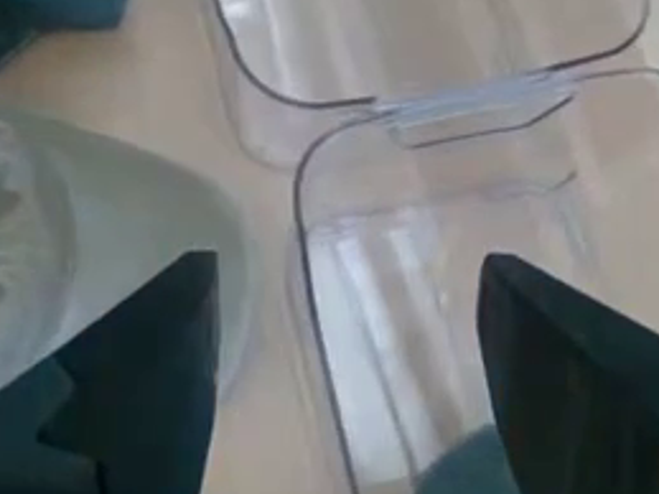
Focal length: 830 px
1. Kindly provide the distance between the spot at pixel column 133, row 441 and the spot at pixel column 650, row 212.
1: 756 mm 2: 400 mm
2: 400 mm
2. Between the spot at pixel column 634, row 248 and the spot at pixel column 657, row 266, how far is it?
14 mm
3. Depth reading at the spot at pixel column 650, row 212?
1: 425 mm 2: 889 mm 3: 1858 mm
1: 425 mm
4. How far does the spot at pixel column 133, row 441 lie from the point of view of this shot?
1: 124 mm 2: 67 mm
2: 67 mm
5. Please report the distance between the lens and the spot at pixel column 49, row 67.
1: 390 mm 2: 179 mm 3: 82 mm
1: 390 mm
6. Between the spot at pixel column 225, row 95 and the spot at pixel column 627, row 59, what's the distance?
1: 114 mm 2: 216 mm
2: 216 mm
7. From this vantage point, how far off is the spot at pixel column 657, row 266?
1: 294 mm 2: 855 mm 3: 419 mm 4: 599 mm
3: 419 mm
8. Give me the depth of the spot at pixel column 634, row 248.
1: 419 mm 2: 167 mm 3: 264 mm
1: 419 mm
